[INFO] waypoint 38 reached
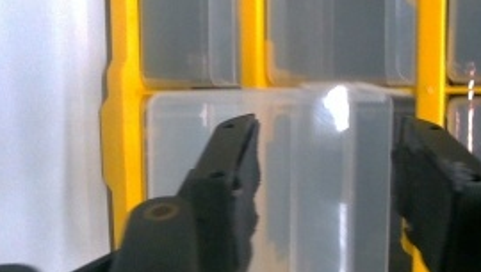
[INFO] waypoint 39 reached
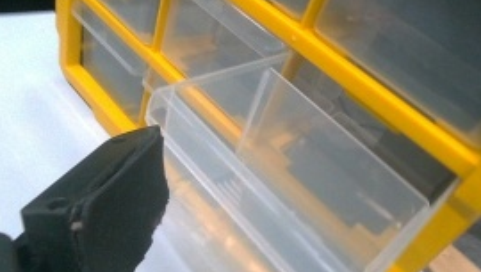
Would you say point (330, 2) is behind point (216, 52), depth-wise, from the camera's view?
Nope.
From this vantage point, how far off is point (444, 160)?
7.1 inches.
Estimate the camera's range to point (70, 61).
17.2 inches.
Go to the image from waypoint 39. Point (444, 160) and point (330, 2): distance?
4.1 inches.
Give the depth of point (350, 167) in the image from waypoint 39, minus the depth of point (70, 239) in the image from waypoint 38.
-2.3 inches.
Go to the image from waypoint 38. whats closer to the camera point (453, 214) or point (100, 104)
Point (453, 214).
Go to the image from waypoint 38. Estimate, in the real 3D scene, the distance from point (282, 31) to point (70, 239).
7.3 inches.
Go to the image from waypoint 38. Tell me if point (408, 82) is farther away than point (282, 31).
Nope.
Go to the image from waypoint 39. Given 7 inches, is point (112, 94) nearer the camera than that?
Nope.
